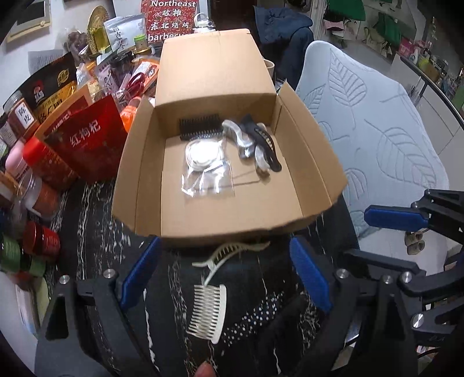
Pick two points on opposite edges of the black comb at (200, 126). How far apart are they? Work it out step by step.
True size ≈ 4.1 cm
Edge pixels: (199, 117), (202, 137)
Apparent size = sqrt((202 - 199)^2 + (137 - 117)^2) = 20 px
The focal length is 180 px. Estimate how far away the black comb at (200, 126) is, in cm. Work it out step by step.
Distance from the camera = focal length * true size / apparent size = 180 * 4.1 / 20 = 36.9 cm
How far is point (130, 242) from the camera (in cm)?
27.0
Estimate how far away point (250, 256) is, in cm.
25.3
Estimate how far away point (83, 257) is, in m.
0.251
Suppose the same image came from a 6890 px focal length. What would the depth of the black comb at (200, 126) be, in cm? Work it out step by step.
Distance from the camera = focal length * true size / apparent size = 6890 * 4.1 / 20 = 1412.4 cm
